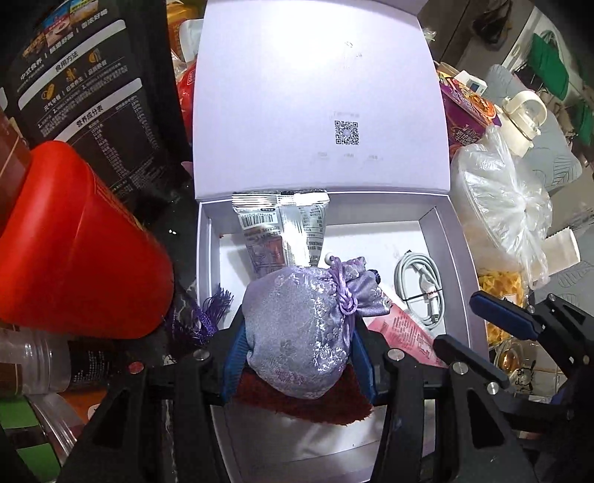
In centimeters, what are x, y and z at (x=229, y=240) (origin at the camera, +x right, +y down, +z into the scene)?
(-5.8, -1.0, 19.5)

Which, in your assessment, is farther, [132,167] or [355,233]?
[355,233]

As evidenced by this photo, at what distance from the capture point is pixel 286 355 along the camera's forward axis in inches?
3.54

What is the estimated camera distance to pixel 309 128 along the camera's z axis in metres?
0.14

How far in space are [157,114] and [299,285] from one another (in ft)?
0.51

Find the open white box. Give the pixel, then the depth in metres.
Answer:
(457, 268), 0.177 metres

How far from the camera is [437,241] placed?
0.664 ft

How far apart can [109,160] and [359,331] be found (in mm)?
192

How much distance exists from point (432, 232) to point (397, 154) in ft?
0.32

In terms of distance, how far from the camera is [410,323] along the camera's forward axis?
0.17m

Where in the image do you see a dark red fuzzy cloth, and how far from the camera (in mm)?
(308, 405), 115 mm

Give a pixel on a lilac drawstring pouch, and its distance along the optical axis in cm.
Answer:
(301,327), 9.1 cm

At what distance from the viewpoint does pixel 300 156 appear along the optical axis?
0.490 ft

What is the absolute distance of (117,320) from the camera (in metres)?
0.11

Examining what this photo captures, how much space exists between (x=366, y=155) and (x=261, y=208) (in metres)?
0.09

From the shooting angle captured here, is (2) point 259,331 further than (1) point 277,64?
No

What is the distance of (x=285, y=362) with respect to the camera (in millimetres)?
90

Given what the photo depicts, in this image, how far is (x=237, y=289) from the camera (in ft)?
0.60

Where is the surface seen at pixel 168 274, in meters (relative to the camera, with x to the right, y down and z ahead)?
(-0.106, 0.019, 0.169)

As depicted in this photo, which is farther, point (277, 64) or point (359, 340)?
point (277, 64)

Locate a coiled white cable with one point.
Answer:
[420,286]

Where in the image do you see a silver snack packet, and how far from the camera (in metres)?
(282,230), 0.143 metres
